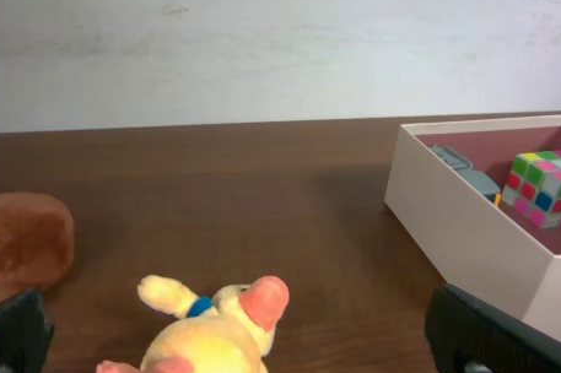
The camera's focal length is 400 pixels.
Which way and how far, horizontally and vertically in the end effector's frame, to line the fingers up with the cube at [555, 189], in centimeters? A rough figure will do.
right: 29 and down: 11
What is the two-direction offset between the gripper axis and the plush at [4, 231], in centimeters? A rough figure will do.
left: 17 and down: 10
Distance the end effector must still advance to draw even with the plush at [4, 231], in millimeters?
167
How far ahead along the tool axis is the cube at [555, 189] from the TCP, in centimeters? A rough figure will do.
25
